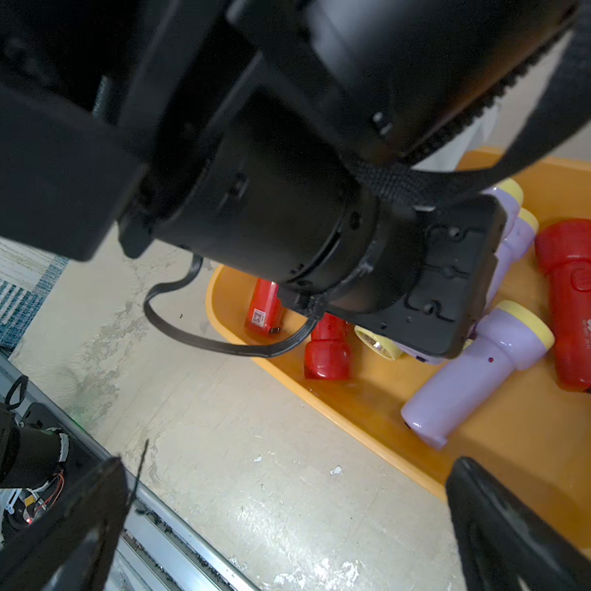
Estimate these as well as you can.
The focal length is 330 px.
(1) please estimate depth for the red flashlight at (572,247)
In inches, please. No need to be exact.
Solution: About 10 inches from the camera.
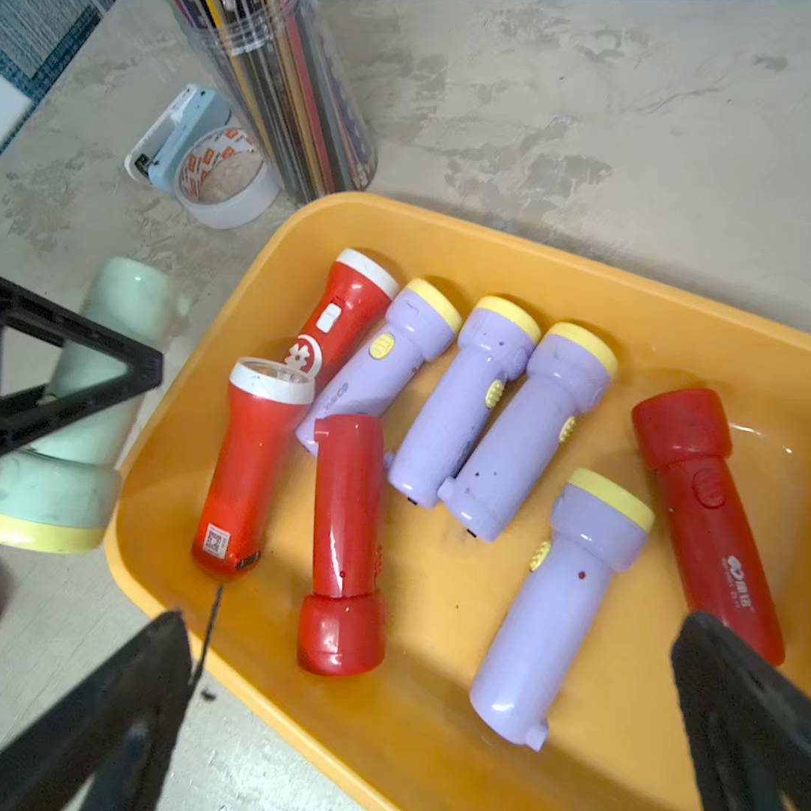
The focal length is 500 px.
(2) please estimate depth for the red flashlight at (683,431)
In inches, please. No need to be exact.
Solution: About 10 inches from the camera.
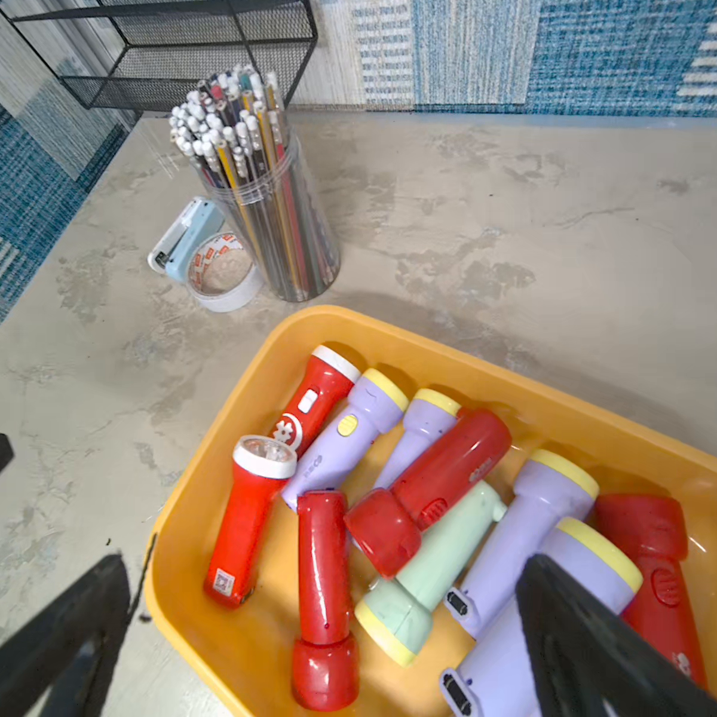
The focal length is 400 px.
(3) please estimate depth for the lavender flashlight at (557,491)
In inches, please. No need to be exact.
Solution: About 10 inches from the camera.
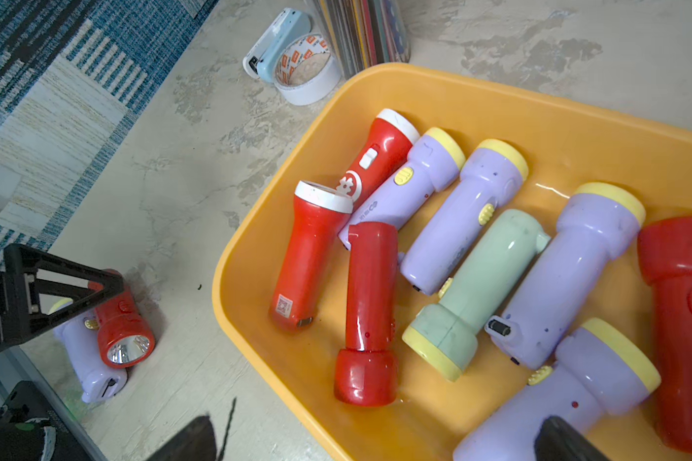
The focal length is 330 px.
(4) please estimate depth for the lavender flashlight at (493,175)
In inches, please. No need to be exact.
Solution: About 10 inches from the camera.
